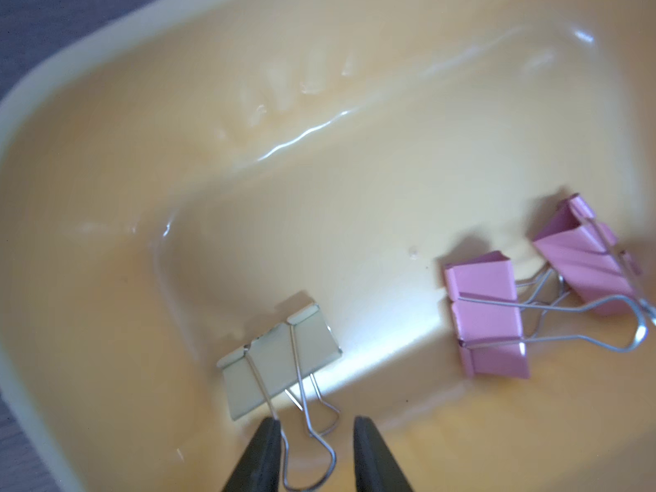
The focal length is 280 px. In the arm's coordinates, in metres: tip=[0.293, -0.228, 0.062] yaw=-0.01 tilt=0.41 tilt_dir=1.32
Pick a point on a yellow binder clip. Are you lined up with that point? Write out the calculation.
Yellow binder clip: at (281, 361)
Where the gripper would land: (307, 380)
Gap right in the image ≈ -0.011 m
Gap up in the image ≈ 0.007 m
Image right, in the arm's axes = (cos(yaw), sin(yaw)) = (cos(-0.01), sin(-0.01)) = (1.000, -0.010)
Image up, in the arm's axes = (-sin(yaw), cos(yaw)) = (0.010, 1.000)
Move = gap right × image right + gap up × image up = -0.011 × (1.000, -0.010) + 0.007 × (0.010, 1.000) = (-0.011, 0.007) m
Target = tip + move = (0.293, -0.228) + (-0.011, 0.007) = (0.282, -0.221) m
Distance to move = √((-0.011)² + 0.007²) = 0.013 m
Lined up (within 0.02 m)? 0.013 < 0.02, so yes
